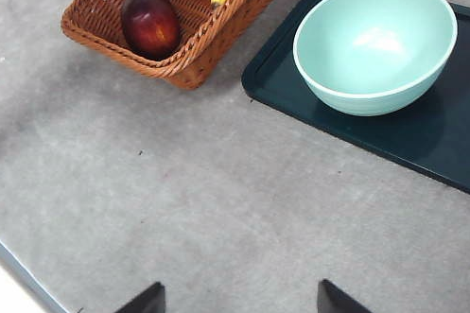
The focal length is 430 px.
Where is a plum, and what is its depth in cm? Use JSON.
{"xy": [149, 23], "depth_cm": 42.5}
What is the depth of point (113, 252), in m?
0.383
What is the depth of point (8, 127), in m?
0.507
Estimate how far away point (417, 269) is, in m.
0.300
